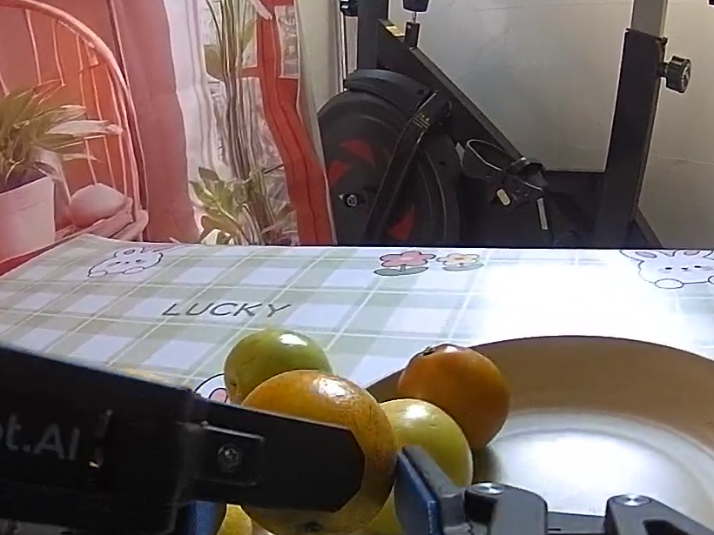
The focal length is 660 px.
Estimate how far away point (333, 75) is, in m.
1.505
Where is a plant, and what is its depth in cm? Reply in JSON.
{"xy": [8, 141], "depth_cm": 70.7}
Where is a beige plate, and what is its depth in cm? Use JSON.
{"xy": [603, 416], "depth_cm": 24.4}
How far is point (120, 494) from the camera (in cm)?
6.7
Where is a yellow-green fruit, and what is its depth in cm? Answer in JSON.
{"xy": [420, 424], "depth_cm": 17.3}
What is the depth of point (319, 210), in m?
1.265
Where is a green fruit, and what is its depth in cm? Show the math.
Pixel: (265, 352)
Opposite edges: (224, 376), (317, 343)
Size in pixels = sqrt((317 - 224)^2 + (376 - 343)^2) = 99 px
Real size: about 4.3 cm
Depth = focal length * real size / size in pixels = 660 * 4.3 / 99 = 28.7 cm
